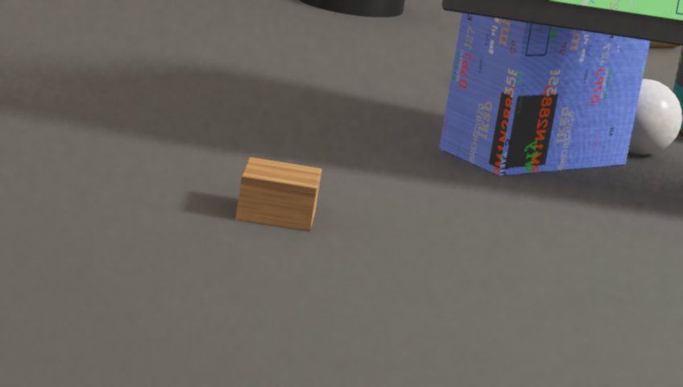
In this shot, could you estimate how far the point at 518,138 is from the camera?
931 mm

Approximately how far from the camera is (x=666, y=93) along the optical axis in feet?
3.279

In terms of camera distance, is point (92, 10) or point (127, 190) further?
point (92, 10)

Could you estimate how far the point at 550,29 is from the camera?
0.921 metres

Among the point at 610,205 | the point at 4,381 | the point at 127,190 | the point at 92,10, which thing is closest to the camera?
the point at 4,381

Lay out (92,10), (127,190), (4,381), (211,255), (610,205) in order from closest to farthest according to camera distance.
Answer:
(4,381), (211,255), (127,190), (610,205), (92,10)

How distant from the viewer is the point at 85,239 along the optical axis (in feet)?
2.470

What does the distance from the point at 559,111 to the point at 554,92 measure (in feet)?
0.039

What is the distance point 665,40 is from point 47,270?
31.7 centimetres

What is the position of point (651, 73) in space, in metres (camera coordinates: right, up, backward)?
(0.199, 0.077, -1.221)

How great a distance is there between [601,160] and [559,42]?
0.259ft

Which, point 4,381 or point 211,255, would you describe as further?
point 211,255

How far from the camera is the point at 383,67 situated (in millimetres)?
1124

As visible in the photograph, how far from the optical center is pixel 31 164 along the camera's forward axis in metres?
0.837

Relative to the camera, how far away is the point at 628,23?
34.14 inches

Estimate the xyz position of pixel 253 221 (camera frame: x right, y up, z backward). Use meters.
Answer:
(-0.037, -0.012, -0.805)

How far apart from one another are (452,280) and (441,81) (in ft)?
1.157

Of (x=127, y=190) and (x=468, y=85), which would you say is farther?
(x=468, y=85)

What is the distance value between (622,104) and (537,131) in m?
0.059

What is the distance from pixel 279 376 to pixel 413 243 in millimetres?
175

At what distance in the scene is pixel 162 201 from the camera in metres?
0.814

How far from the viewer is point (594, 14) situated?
2.842 ft

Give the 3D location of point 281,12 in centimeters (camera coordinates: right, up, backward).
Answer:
(-3.9, 11.7, -123.2)
